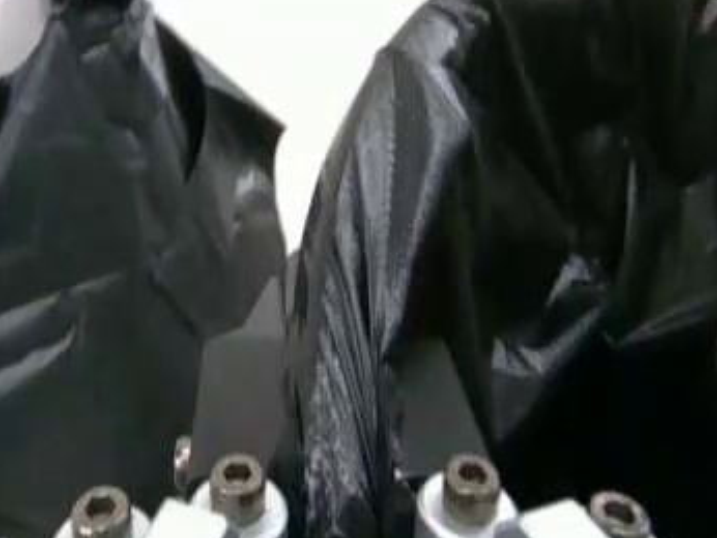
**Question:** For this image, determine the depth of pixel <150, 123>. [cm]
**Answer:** 40 cm

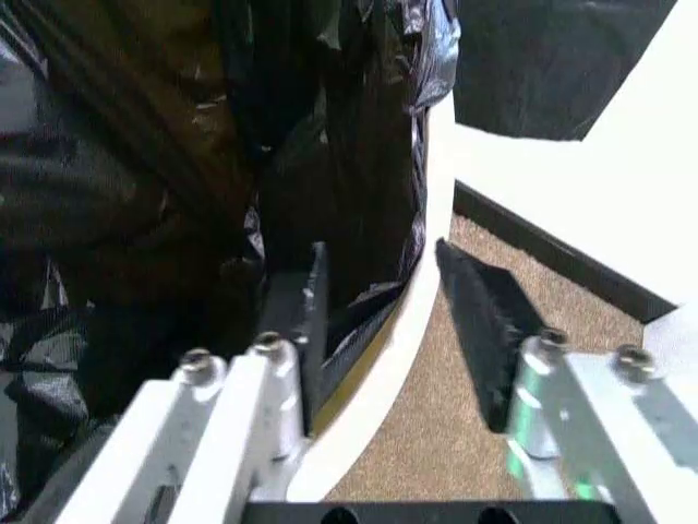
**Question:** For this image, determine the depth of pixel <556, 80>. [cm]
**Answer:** 34 cm

